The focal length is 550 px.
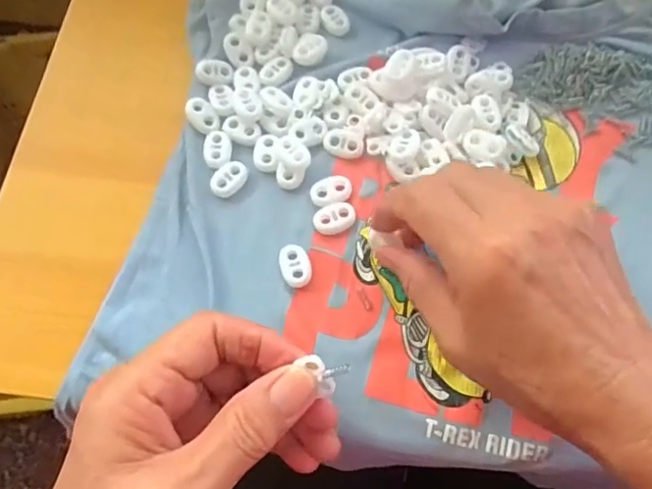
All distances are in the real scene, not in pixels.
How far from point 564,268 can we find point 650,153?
15.5 cm

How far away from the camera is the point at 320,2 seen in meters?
0.345

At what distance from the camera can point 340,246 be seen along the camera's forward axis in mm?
291

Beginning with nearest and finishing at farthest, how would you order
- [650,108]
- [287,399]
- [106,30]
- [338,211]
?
[287,399]
[338,211]
[650,108]
[106,30]

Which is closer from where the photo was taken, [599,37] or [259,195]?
[259,195]

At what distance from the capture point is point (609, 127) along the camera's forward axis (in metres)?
0.319

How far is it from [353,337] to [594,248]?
117 millimetres

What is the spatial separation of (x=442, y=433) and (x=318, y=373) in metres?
0.082

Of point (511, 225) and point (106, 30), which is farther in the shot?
point (106, 30)

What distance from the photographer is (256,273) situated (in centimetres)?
28.4

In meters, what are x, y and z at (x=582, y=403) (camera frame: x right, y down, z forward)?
(0.094, 0.058, 0.201)

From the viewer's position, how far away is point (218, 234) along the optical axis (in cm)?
29.2

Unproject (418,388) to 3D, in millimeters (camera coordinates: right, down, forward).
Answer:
(44, 69, 264)

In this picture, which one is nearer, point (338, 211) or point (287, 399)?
point (287, 399)

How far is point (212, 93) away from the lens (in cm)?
32.0

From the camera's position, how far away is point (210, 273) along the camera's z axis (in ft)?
0.921

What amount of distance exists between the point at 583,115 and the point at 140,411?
0.927 feet

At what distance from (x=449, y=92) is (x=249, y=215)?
0.132 m

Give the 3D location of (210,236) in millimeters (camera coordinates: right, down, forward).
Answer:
(-61, -4, 290)

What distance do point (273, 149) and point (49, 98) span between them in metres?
0.143

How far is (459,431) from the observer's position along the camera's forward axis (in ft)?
0.837

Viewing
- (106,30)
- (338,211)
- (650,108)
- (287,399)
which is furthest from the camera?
(106,30)

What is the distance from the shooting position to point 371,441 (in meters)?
0.258
